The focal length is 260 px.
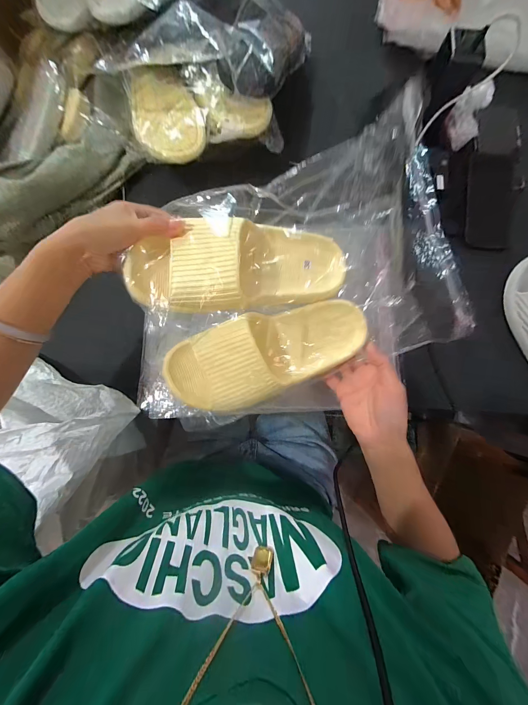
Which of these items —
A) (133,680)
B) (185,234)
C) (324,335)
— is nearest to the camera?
(133,680)

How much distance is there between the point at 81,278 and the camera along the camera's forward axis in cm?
27.4

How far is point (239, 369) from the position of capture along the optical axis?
11.39 inches

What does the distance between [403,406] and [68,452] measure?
16.42 inches

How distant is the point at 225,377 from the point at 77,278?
0.185 m

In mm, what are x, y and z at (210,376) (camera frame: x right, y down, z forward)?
(-61, 27, 297)

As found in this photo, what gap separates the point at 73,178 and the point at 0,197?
99 millimetres

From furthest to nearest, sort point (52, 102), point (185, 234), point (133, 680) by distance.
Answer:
point (52, 102), point (185, 234), point (133, 680)

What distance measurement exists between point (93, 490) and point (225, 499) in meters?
0.251

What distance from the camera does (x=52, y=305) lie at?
0.265m

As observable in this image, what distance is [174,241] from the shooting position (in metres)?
0.273

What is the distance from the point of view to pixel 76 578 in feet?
0.672

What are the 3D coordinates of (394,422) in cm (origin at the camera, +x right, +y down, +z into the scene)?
(13.3, 7.1, 26.4)

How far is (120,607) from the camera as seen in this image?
7.18 inches

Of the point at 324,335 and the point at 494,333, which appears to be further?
the point at 494,333

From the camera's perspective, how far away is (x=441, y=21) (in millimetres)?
504

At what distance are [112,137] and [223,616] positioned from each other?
2.079 feet

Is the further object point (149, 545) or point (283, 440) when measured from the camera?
point (283, 440)

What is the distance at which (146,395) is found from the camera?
387 mm

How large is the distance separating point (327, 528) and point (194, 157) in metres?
0.538

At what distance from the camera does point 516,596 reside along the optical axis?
3.552ft

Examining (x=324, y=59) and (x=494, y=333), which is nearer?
(x=494, y=333)

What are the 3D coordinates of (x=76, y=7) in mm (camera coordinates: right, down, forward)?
(-299, -550, 415)
